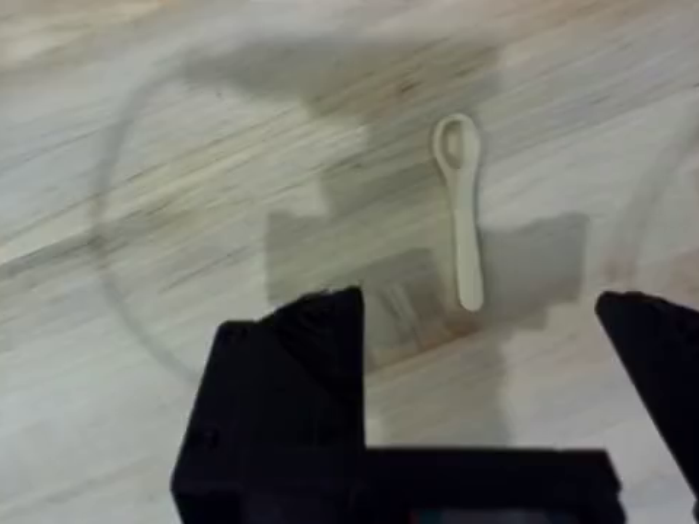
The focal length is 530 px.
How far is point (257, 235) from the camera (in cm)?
29.8
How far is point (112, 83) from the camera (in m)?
0.278
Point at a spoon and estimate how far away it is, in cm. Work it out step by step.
Position in the image: (459, 204)
Edges: (455, 114), (459, 303)
Size in the image = √((459 − 455)² + (303 − 114)²) = 189 px
Real size ≈ 10.7 cm
Distance from the camera = focal length × real size ÷ size in the image = 530 × 10.7 ÷ 189 = 30.0 cm
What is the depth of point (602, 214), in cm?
30.6
